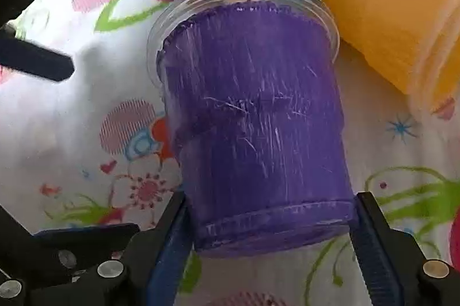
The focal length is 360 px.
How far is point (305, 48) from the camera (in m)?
0.109
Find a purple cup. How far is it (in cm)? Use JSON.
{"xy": [241, 56], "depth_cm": 10.1}
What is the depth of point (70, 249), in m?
0.104
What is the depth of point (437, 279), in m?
0.068
